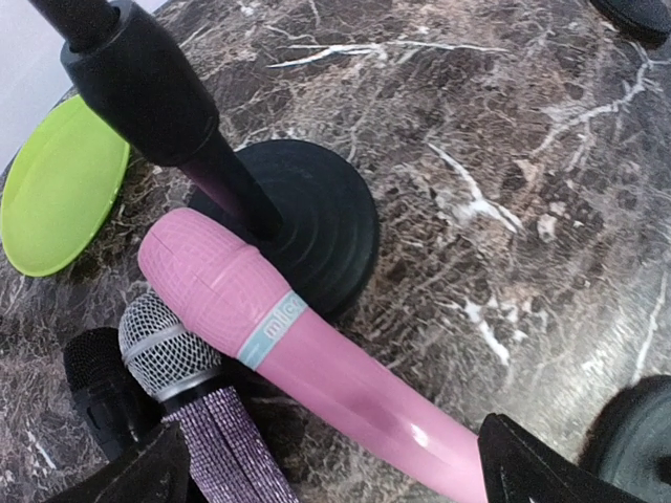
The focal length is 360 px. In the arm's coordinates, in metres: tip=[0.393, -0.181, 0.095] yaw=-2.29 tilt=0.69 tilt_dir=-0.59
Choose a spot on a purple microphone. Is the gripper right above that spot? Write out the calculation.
Purple microphone: pixel (225, 452)
Where the gripper would land: (346, 417)
Error right in the picture ≈ -0.052 m
Error up in the picture ≈ -0.019 m
Picture right, in the arm's axes = (cos(yaw), sin(yaw)) = (cos(-2.29), sin(-2.29)) = (-0.659, -0.752)
Picture up, in the arm's axes = (-sin(yaw), cos(yaw)) = (0.752, -0.659)
Move = error right * picture right + error up * picture up = -0.052 * (-0.659, -0.752) + (-0.019) * (0.752, -0.659) = (0.020, 0.052) m
Target = tip + move = (0.393, -0.181) + (0.020, 0.052) = (0.413, -0.129) m
Length of the move = sqrt(0.020^2 + 0.052^2) = 0.056 m
Lined up (within 0.02 m)? 0.056 >= 0.02, so no
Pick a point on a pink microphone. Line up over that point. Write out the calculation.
Pink microphone: pixel (316, 362)
Where the gripper would land: (346, 417)
Error right in the picture ≈ -0.011 m
Error up in the picture ≈ 0.023 m
Picture right, in the arm's axes = (cos(yaw), sin(yaw)) = (cos(-2.29), sin(-2.29)) = (-0.659, -0.752)
Picture up, in the arm's axes = (-sin(yaw), cos(yaw)) = (0.752, -0.659)
Move = error right * picture right + error up * picture up = -0.011 * (-0.659, -0.752) + 0.023 * (0.752, -0.659) = (0.025, -0.007) m
Target = tip + move = (0.393, -0.181) + (0.025, -0.007) = (0.418, -0.188) m
Length of the move = sqrt(0.025^2 + (-0.007)^2) = 0.026 m
Lined up before the move (within 0.02 m)? 0.026 >= 0.02, so no
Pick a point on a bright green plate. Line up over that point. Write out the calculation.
Bright green plate: pixel (58, 193)
Where the gripper would land: (346, 417)
Error right in the picture ≈ -0.218 m
Error up in the picture ≈ 0.134 m
Picture right, in the arm's axes = (cos(yaw), sin(yaw)) = (cos(-2.29), sin(-2.29)) = (-0.659, -0.752)
Picture up, in the arm's axes = (-sin(yaw), cos(yaw)) = (0.752, -0.659)
Move = error right * picture right + error up * picture up = -0.218 * (-0.659, -0.752) + 0.134 * (0.752, -0.659) = (0.244, 0.076) m
Target = tip + move = (0.393, -0.181) + (0.244, 0.076) = (0.637, -0.105) m
Length of the move = sqrt(0.244^2 + 0.076^2) = 0.256 m
Lined up before the move (within 0.02 m)? 0.256 >= 0.02, so no
